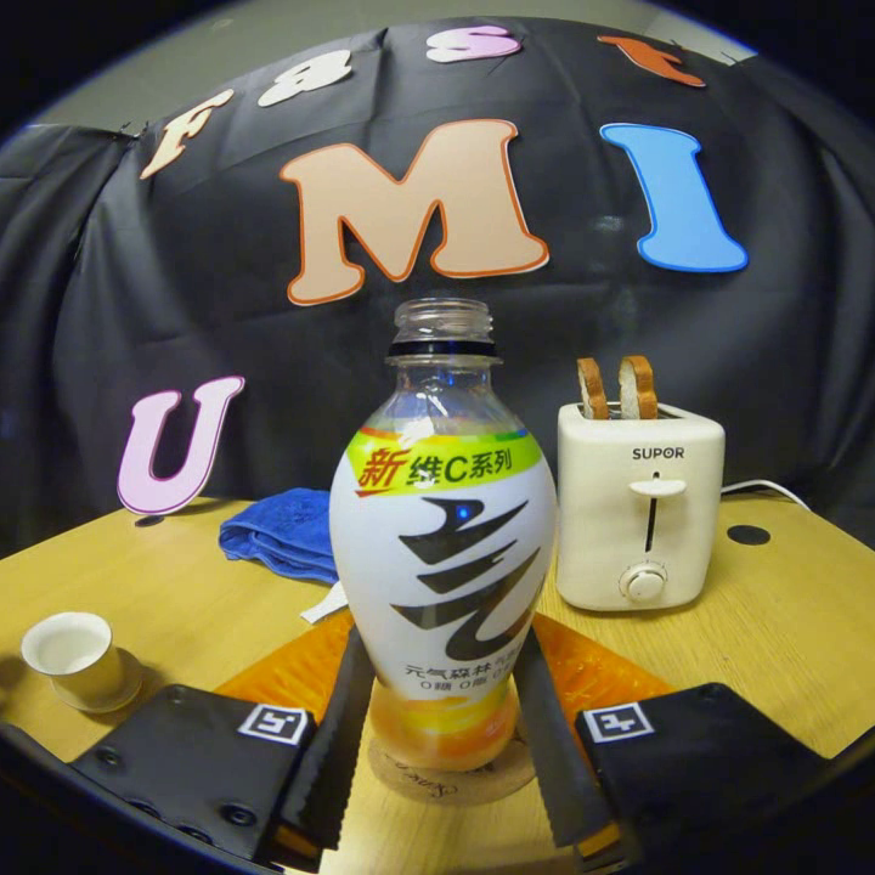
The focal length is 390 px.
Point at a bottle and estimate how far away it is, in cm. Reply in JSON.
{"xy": [444, 487], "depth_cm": 8.2}
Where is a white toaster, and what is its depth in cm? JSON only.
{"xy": [638, 484], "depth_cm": 25.9}
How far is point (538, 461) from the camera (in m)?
0.097
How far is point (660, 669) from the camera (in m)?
0.208
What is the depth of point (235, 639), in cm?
26.8
